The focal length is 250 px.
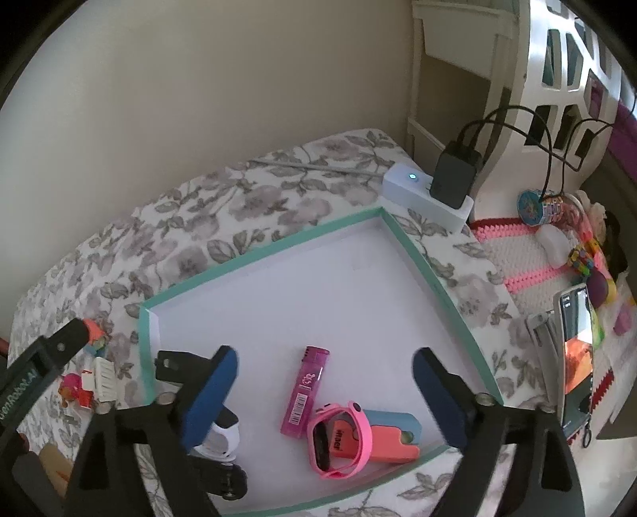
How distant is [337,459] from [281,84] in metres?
0.503

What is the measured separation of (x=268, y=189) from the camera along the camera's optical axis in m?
0.322

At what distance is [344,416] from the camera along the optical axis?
0.530 feet

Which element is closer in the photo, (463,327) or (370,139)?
(463,327)

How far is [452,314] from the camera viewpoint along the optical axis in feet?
0.634

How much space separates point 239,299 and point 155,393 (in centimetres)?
13.5

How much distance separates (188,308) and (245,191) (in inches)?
7.25

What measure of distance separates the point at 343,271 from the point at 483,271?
0.159m

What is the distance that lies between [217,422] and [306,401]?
7.4cm

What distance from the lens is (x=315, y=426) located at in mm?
161

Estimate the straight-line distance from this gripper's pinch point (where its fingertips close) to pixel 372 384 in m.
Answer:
0.090

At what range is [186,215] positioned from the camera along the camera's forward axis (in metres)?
0.320

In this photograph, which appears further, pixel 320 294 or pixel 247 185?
pixel 247 185

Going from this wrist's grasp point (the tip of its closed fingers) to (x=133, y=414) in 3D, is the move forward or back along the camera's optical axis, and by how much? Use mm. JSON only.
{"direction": "back", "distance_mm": 77}

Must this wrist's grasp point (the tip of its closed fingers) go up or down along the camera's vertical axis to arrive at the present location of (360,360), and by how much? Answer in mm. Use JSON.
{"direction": "down", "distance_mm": 32}

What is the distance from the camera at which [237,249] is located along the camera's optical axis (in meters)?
0.268

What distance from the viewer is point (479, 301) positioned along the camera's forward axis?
0.713 feet

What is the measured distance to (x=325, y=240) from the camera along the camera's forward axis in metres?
0.256

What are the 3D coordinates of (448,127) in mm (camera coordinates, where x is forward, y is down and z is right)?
(406, -333, 273)

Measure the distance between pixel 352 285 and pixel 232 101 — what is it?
1.191 feet

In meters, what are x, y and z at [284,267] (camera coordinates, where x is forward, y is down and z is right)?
(0.253, -0.014, -0.040)

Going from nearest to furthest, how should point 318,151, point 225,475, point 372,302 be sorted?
point 225,475, point 372,302, point 318,151

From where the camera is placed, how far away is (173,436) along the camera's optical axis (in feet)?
0.157

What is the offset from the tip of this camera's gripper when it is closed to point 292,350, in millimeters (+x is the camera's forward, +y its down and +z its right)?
(82, 26, -29)

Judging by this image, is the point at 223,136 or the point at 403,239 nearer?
the point at 403,239

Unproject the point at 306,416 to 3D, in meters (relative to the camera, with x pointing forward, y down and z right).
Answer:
(0.173, 0.108, -0.013)

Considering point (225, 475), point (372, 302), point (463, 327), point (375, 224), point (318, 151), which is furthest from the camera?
point (318, 151)
